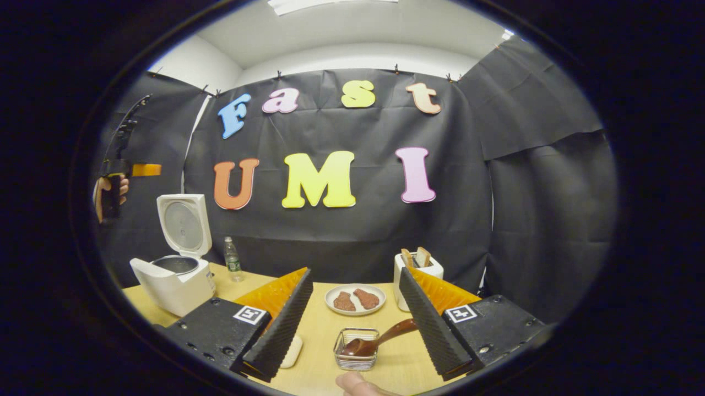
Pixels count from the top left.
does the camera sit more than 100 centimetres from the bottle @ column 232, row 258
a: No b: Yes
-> a
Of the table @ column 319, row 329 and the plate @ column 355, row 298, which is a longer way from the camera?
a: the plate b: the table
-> a
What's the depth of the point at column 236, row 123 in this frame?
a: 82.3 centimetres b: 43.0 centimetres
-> a
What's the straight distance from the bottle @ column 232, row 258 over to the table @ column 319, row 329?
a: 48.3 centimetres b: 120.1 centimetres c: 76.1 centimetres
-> a
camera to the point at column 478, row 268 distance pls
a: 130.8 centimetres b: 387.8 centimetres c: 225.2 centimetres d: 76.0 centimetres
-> d
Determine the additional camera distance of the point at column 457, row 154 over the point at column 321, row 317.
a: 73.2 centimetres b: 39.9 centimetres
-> b
